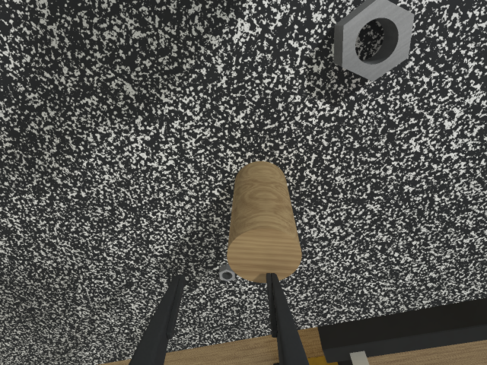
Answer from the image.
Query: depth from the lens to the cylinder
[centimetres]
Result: 13
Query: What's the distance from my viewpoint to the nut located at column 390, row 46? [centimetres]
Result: 14
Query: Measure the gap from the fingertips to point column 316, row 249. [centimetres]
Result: 11
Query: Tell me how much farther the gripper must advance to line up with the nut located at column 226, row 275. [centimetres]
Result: 7
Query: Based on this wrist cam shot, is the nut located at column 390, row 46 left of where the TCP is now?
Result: nope
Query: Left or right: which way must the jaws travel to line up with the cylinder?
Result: right
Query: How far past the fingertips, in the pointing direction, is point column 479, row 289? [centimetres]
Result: 7
